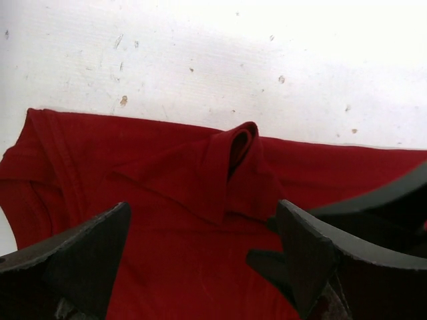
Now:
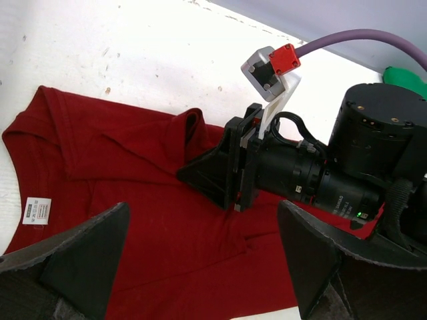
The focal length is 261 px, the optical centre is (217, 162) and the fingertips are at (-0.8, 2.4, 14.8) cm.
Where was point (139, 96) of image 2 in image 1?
[166, 104]
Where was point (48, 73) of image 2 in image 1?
[42, 84]
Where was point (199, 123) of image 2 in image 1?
[253, 144]
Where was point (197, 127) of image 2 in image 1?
[250, 150]
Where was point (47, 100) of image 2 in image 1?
[38, 130]
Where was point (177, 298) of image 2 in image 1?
out of view
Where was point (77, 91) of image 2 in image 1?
[81, 107]
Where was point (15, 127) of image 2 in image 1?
[1, 174]
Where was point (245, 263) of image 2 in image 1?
out of view
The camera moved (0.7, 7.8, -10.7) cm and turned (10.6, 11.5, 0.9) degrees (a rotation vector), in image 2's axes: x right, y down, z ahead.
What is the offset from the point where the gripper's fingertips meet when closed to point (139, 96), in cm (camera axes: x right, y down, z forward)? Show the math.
Same point in image 1: (166, 104)
Lens distortion: small
Corrected for the turn = (166, 104) rotated by (-10.6, -11.5, -0.9) degrees = (110, 153)
Shift in y = 153 - 96 = 57 px
Pixels from centre = 153 - 162 = -9 px
Depth = (focal length · move down - pixels from centre · move ahead) / shift = (261 · 7.8 - (-9) · (-10.7)) / 57 = (2035.8 - 96.3) / 57 = 1939.5 / 57 = 34.0 cm
Right of the camera = (x - centre x) · depth / focal length = (139 - 217) · 34.0 / 261 = -10.2 cm
Down from the camera = (y - centre y) · depth / focal length = (96 - 162) · 34.0 / 261 = -8.6 cm
From the fingertips = (right, down, depth) - fingertips = (-10.2, -8.6, 34.0) - (-0.8, 2.4, 14.8) = (-9.4, -11.0, 19.2) cm
If I closed now, would that point be between the fingertips? no
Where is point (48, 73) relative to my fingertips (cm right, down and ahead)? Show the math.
Same point in image 1: (42, 84)
Lens distortion: small
Corrected for the turn = (42, 84) rotated by (-10.6, -11.5, -0.9) degrees = (-38, 129)
Shift in x = -38 - 48 = -86 px
Pixels from centre = -38 - 217 = -255 px
Depth = (focal length · move right - pixels from centre · move ahead) / shift = (261 · 0.7 - (-255) · (-10.7)) / (-86) = (182.7 - 2728.5) / (-86) = -2545.8 / (-86) = 29.6 cm
Right of the camera ≈ -19.5 cm
Down from the camera ≈ -10.2 cm
From the fingertips = (right, down, depth) - fingertips = (-19.5, -10.2, 29.6) - (-0.8, 2.4, 14.8) = (-18.7, -12.6, 14.8) cm
If I closed now, would that point be between the fingertips? no
